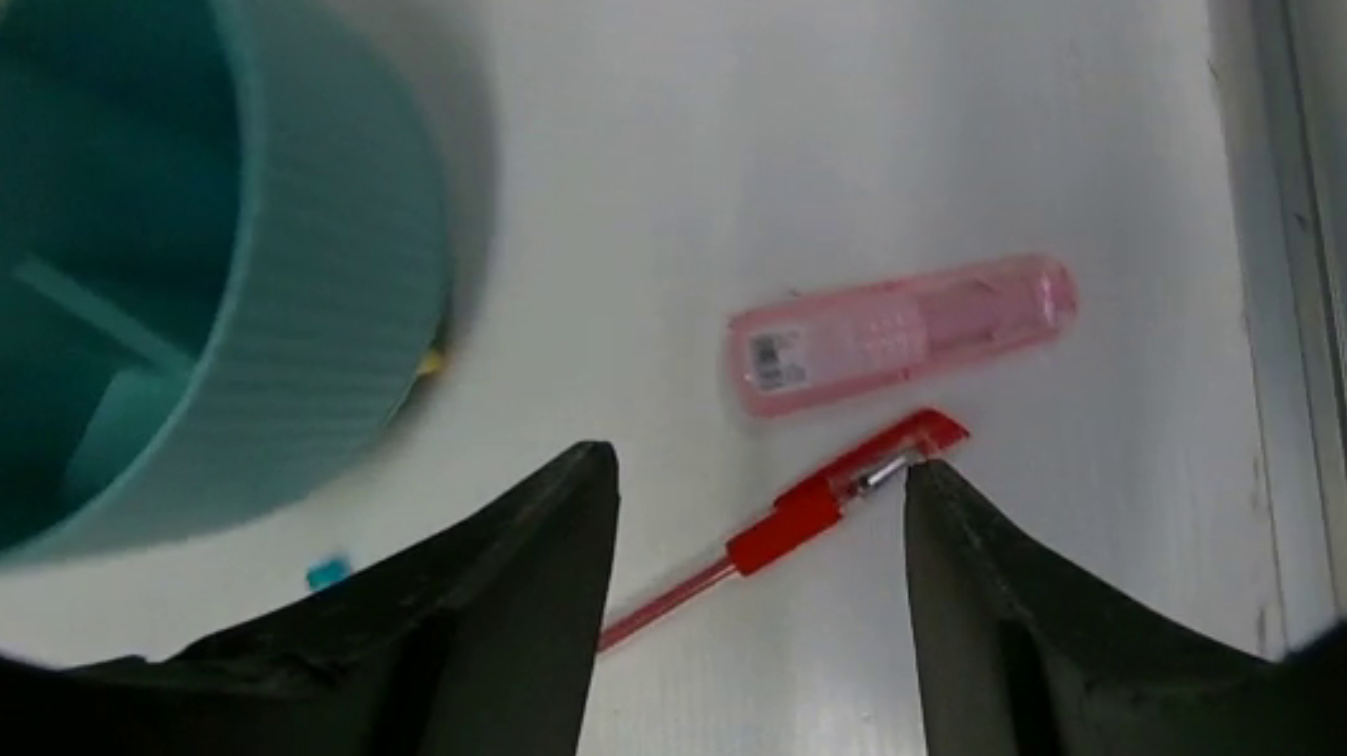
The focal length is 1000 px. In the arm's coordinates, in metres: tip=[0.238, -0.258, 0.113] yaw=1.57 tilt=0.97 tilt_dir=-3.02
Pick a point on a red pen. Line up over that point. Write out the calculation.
Red pen: pixel (802, 518)
Going straight down, the gripper lands at: (839, 467)
Gap right in the picture: about -0.009 m
Gap up in the picture: about -0.012 m
Picture right, in the arm's axes = (cos(yaw), sin(yaw)) = (cos(1.57), sin(1.57)) = (0.001, 1.000)
Picture up, in the arm's axes = (-sin(yaw), cos(yaw)) = (-1.000, 0.001)
Move = gap right * picture right + gap up * picture up = -0.009 * (0.001, 1.000) + (-0.012) * (-1.000, 0.001) = (0.012, -0.009) m
Goal = tip + move = (0.238, -0.258) + (0.012, -0.009) = (0.250, -0.267) m
Distance to move = sqrt(0.012^2 + (-0.009)^2) = 0.015 m
Lined up before moving (within 0.02 m)? 0.015 < 0.02, so yes
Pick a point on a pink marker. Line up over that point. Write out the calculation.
Pink marker: pixel (904, 333)
Going straight down, the gripper lands at: (839, 467)
Gap right in the picture: about 0.016 m
Gap up in the picture: about 0.033 m
Picture right, in the arm's axes = (cos(yaw), sin(yaw)) = (cos(1.57), sin(1.57)) = (0.001, 1.000)
Picture up, in the arm's axes = (-sin(yaw), cos(yaw)) = (-1.000, 0.001)
Move = gap right * picture right + gap up * picture up = 0.016 * (0.001, 1.000) + 0.033 * (-1.000, 0.001) = (-0.033, 0.016) m
Goal = tip + move = (0.238, -0.258) + (-0.033, 0.016) = (0.205, -0.242) m
Distance to move = sqrt((-0.033)^2 + 0.016^2) = 0.037 m
Lined up before moving (within 0.02 m)? 0.037 >= 0.02, so no
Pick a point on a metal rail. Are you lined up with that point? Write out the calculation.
Metal rail: pixel (1310, 234)
Going straight down, the gripper lands at: (839, 467)
Gap right in the picture: about 0.112 m
Gap up in the picture: about 0.057 m
Picture right, in the arm's axes = (cos(yaw), sin(yaw)) = (cos(1.57), sin(1.57)) = (0.001, 1.000)
Picture up, in the arm's axes = (-sin(yaw), cos(yaw)) = (-1.000, 0.001)
Move = gap right * picture right + gap up * picture up = 0.112 * (0.001, 1.000) + 0.057 * (-1.000, 0.001) = (-0.057, 0.112) m
Goal = tip + move = (0.238, -0.258) + (-0.057, 0.112) = (0.181, -0.146) m
Distance to move = sqrt((-0.057)^2 + 0.112^2) = 0.126 m
Lined up (within 0.02 m)? 0.126 >= 0.02, so no
